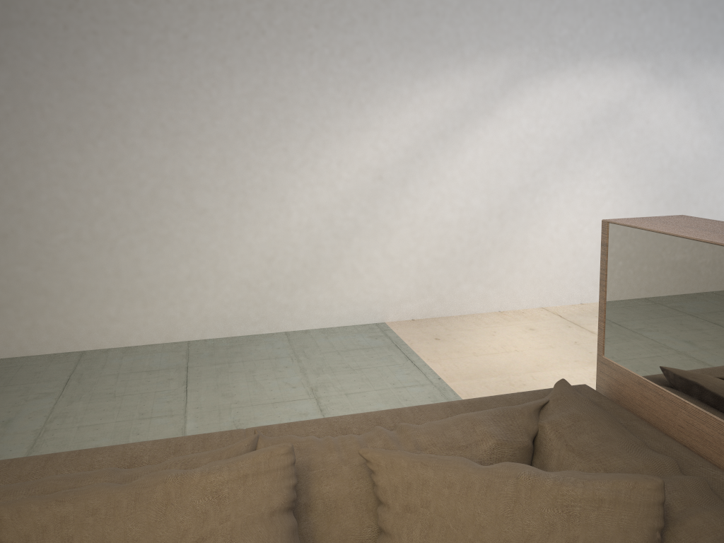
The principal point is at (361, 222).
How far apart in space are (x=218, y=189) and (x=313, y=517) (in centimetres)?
286

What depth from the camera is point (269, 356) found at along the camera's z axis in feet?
11.4

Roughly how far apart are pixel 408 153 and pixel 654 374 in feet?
9.17

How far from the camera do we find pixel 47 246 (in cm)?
352

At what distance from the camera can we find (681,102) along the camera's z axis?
4439 mm

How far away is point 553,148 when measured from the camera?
13.9 feet

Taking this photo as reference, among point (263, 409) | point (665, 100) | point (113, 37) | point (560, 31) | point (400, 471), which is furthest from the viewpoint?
point (665, 100)

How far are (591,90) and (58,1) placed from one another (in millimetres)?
3326

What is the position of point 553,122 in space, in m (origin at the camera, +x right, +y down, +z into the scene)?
(1.29, -0.67, 4.20)

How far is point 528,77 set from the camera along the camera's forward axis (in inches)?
162

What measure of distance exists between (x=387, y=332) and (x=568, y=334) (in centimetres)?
109

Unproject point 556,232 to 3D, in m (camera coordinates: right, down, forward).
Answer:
(1.34, 0.07, 4.32)

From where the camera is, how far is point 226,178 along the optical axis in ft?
12.2

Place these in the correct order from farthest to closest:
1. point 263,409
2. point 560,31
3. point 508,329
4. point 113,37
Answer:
point 560,31, point 508,329, point 113,37, point 263,409

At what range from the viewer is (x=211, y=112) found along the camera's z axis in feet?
12.0

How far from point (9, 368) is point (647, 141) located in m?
4.27

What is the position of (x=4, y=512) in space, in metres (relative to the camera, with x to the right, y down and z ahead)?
(-0.52, 0.42, 0.90)

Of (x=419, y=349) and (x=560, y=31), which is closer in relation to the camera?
(x=419, y=349)

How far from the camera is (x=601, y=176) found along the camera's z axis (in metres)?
4.35

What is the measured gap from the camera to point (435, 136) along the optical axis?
4010 millimetres

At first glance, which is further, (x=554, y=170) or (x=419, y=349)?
(x=554, y=170)

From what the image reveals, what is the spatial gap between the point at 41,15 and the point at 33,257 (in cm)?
132

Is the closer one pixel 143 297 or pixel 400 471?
pixel 400 471
